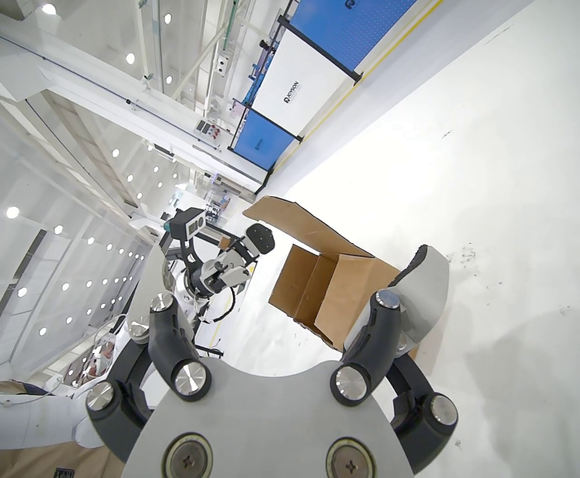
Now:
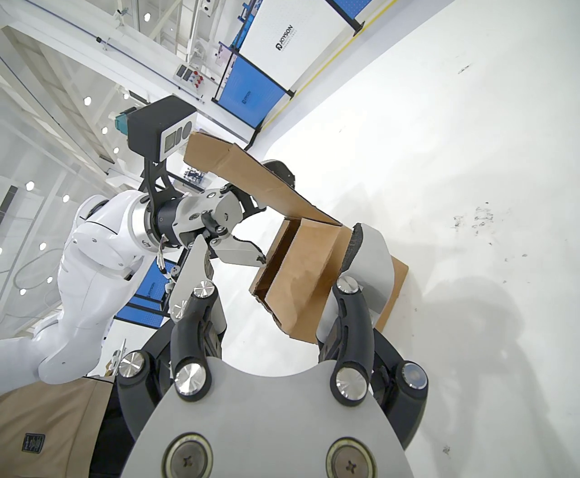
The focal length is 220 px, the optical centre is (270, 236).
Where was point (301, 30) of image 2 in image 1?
[306, 85]
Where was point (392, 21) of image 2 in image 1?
[387, 71]
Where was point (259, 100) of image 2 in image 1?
[271, 146]
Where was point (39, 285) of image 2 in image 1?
[58, 326]
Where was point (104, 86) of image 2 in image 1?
[131, 139]
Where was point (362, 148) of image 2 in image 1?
[370, 196]
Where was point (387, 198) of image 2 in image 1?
[394, 240]
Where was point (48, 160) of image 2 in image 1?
[77, 206]
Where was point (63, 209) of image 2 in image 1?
[87, 251]
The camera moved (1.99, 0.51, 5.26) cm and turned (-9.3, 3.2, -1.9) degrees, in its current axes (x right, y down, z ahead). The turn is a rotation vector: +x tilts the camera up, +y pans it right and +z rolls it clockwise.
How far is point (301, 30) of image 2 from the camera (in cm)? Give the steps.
Match in image 1: (306, 85)
Lens distortion: too large to triangulate
Depth by eye ≈ 238.6 cm
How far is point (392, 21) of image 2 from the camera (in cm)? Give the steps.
Match in image 1: (387, 71)
Lens distortion: too large to triangulate
Depth by eye ≈ 158.0 cm
